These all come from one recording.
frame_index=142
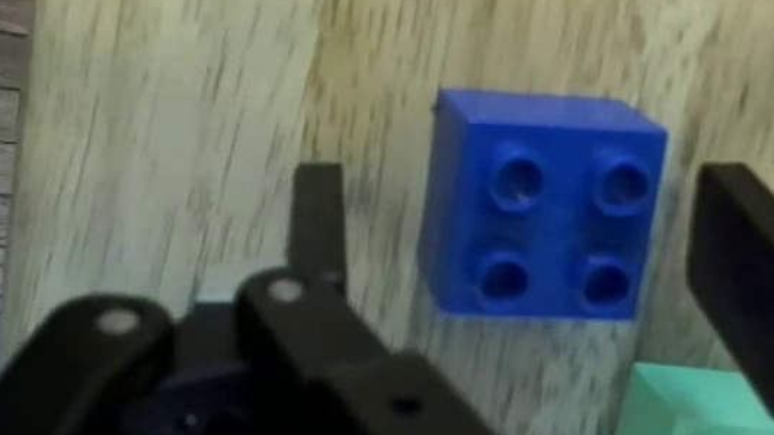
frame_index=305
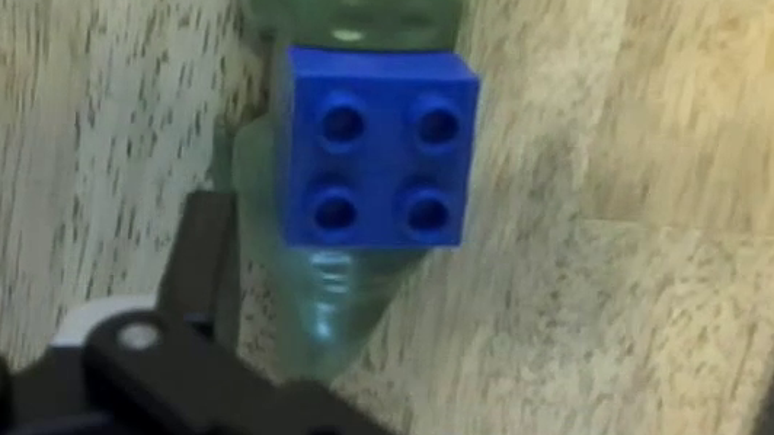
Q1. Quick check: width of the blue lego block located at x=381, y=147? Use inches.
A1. 1.4 inches.

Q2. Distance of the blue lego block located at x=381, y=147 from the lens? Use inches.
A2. 7.8 inches.

